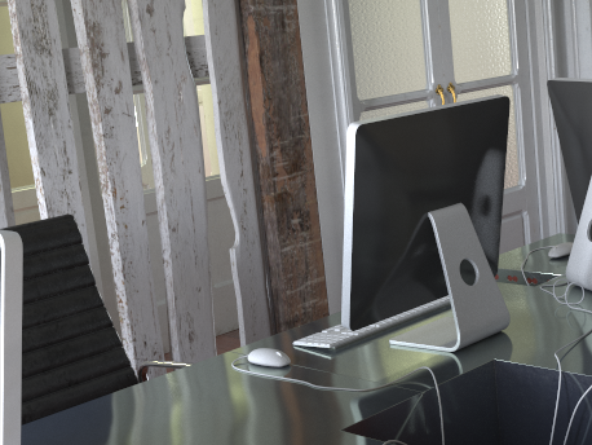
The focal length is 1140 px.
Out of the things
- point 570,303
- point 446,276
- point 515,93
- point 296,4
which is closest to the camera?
point 446,276

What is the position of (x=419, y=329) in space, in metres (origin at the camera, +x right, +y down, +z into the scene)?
(0.27, 0.23, 2.44)

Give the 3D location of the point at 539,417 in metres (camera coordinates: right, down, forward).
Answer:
(0.47, 0.37, 2.16)

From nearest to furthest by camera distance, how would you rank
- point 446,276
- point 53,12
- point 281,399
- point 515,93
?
point 281,399, point 446,276, point 53,12, point 515,93

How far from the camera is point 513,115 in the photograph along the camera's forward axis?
4378 mm

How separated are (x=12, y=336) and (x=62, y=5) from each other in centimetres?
351

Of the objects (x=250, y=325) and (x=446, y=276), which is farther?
(x=250, y=325)

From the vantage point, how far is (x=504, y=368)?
7.20ft

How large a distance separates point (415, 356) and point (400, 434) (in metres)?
0.28

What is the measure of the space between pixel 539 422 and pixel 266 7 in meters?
1.71

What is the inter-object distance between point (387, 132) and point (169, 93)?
47.6 inches

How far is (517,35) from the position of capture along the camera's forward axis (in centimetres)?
434

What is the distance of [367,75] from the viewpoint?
150 inches

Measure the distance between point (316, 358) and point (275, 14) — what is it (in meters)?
1.42

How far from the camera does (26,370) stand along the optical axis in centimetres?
255

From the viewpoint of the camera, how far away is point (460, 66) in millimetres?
4141

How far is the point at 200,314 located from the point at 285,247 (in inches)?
13.6

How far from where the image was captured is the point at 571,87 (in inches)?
105

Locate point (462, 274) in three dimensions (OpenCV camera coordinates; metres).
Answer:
(0.36, 0.11, 2.45)

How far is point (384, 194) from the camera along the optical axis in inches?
86.9

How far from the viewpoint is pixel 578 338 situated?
7.42 feet

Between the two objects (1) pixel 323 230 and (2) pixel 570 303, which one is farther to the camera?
(1) pixel 323 230

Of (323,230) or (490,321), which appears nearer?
(490,321)
